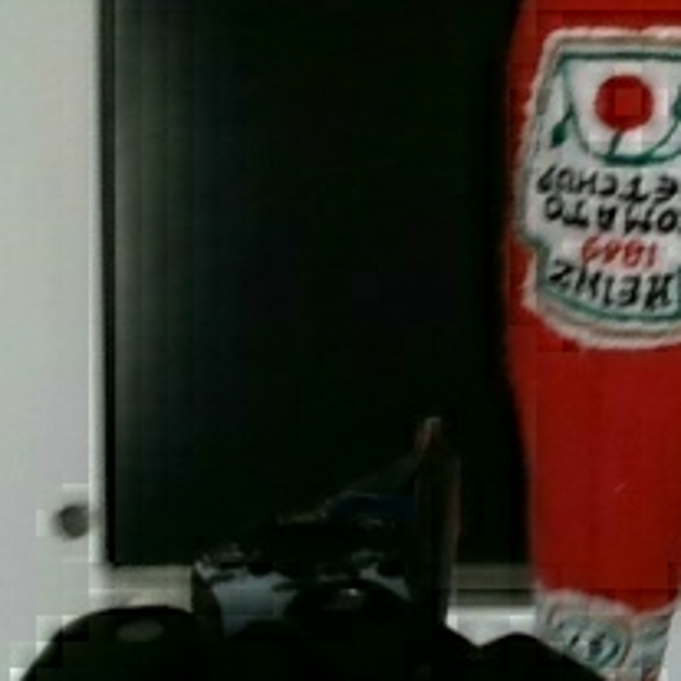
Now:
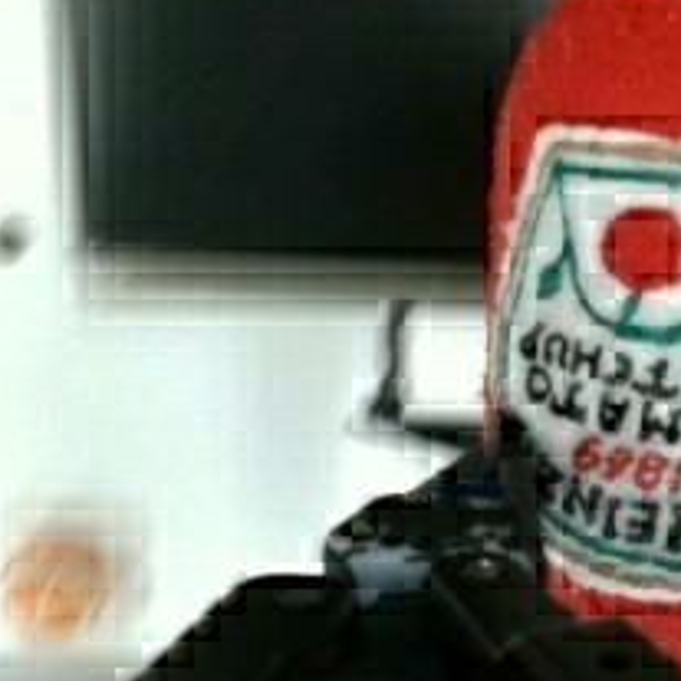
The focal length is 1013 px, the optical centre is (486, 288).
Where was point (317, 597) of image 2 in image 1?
on the gripper
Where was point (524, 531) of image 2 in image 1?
on the gripper
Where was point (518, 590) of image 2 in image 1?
on the gripper
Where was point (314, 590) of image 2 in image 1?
on the gripper
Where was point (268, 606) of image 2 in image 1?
on the gripper
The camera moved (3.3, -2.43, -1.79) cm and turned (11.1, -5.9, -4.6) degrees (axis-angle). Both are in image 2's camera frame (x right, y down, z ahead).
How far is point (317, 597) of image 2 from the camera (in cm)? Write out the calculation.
In image 1: it moves with the camera, so can't triangulate
Depth ≈ 10.2 cm
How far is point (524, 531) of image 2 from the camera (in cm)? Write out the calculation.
In image 1: it moves with the camera, so can't triangulate
Depth ≈ 12.3 cm
